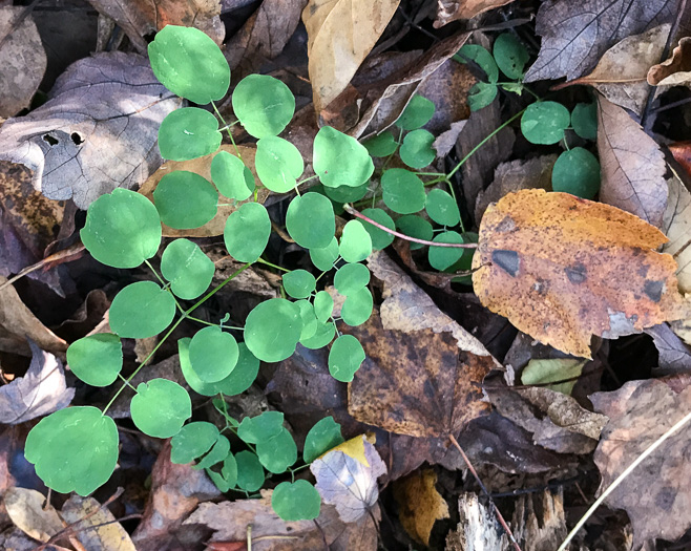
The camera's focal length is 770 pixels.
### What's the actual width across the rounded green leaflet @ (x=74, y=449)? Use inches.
1.0 in

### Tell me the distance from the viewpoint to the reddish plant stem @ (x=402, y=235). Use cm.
23.9 cm

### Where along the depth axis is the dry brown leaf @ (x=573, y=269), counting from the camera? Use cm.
24.1 cm

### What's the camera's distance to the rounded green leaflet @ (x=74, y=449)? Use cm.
21.2 cm

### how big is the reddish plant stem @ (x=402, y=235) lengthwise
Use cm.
4.2 cm

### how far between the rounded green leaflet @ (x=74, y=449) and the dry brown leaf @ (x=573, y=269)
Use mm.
157 mm

